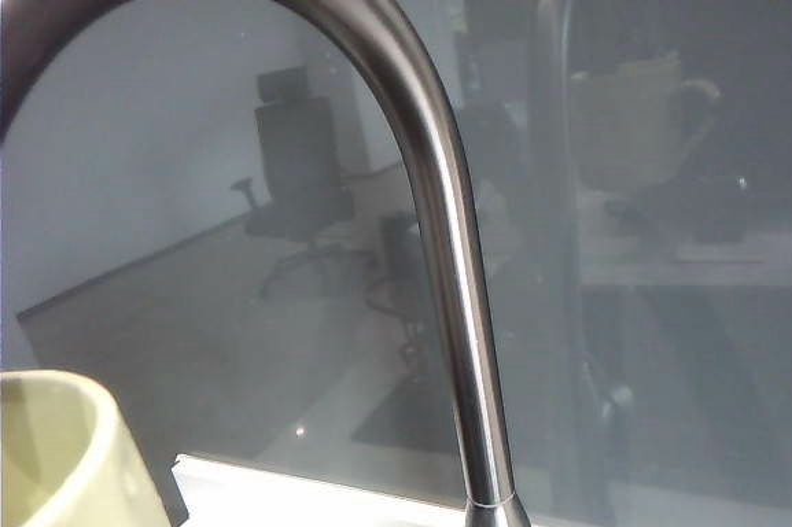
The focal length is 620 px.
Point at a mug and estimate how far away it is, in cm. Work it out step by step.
Location: (626, 133)
Edge pixels: (633, 62), (659, 183)
Span in the image = sqrt((659 - 633)^2 + (183 - 62)^2) = 124 px
Physical span ≈ 5.3 cm
Distance = focal length * physical span / span in the image = 620 * 5.3 / 124 = 26.5 cm
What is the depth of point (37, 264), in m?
0.51
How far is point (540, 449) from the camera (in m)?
0.38
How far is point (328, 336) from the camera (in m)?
0.41
